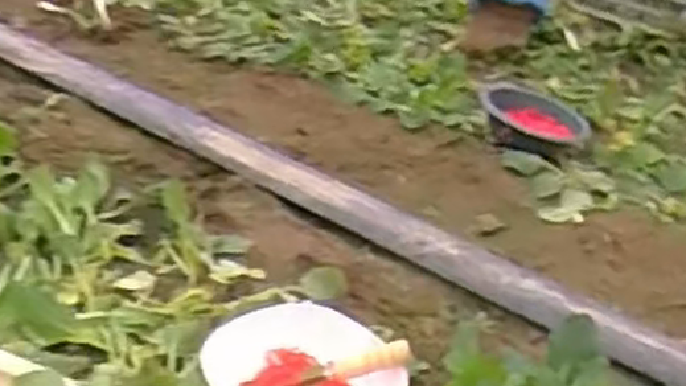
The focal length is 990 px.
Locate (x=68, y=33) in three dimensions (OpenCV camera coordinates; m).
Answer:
(-0.534, -0.310, 2.030)

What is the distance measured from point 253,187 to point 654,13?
3.614ft

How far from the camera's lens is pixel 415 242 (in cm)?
141.8

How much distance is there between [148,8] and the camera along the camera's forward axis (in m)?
2.20

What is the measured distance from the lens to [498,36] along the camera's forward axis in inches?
80.82

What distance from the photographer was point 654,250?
143.0cm

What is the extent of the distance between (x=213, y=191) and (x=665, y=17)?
1148mm

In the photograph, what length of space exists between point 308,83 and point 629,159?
0.60 metres

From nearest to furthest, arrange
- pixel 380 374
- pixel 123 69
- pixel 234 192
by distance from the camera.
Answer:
1. pixel 380 374
2. pixel 234 192
3. pixel 123 69

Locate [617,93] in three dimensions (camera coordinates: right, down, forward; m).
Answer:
(0.544, -0.198, 1.928)

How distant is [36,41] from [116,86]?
278mm

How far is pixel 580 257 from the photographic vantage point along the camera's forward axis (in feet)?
4.65

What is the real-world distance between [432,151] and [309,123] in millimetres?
223

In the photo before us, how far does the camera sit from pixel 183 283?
1.32 meters

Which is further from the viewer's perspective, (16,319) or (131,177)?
(131,177)

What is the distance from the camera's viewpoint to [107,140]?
1643 mm

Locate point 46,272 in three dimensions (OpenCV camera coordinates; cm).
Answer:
(-36.1, 9.9, 125.8)

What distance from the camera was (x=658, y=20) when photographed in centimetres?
217.9

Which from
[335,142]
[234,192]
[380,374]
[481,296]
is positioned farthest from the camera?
[335,142]

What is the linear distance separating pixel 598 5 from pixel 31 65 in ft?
4.02

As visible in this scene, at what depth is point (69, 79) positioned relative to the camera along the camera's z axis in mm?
1803

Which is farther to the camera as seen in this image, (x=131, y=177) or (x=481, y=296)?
(x=131, y=177)
